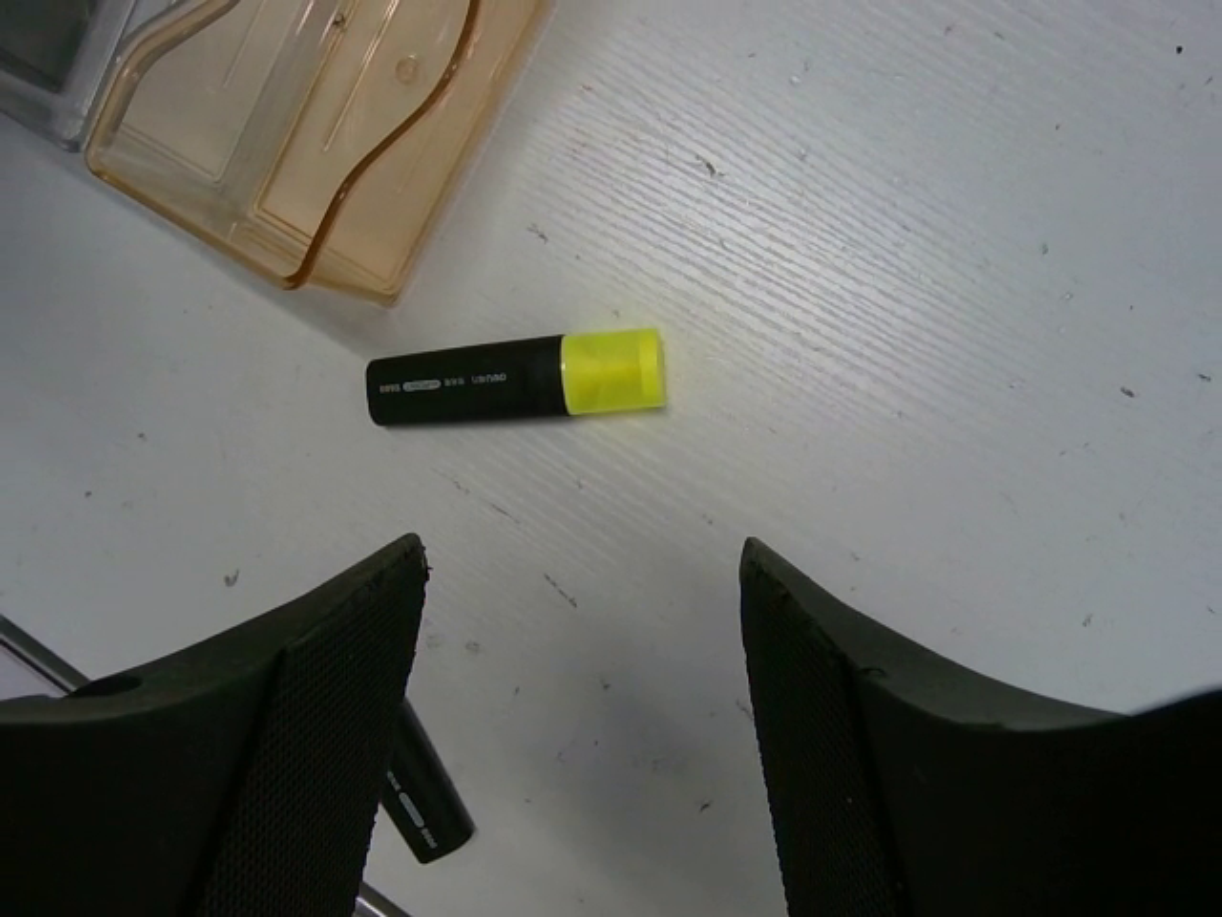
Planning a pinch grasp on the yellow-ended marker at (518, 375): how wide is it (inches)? 1.0
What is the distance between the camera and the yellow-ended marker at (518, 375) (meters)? 0.251
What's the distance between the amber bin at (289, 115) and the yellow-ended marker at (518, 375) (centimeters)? 13.5
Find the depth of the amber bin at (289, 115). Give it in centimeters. 27.4
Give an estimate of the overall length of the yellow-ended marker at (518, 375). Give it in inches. 4.2
